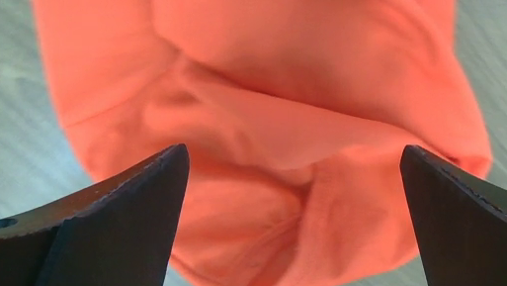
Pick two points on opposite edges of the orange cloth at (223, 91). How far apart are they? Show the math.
Actual size ≈ 24.5 cm
Edge pixels: (68, 137), (453, 24)
Size in the image = √((453 − 68)² + (137 − 24)²) = 401 px
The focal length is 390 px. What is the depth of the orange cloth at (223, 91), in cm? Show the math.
Distance = focal length × actual size ÷ size in the image = 390 × 24.5 ÷ 401 = 23.8 cm
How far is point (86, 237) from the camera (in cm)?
8.0
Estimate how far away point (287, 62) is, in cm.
23.6
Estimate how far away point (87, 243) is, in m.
0.080
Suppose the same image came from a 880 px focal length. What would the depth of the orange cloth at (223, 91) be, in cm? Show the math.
Distance = focal length × actual size ÷ size in the image = 880 × 24.5 ÷ 401 = 53.8 cm
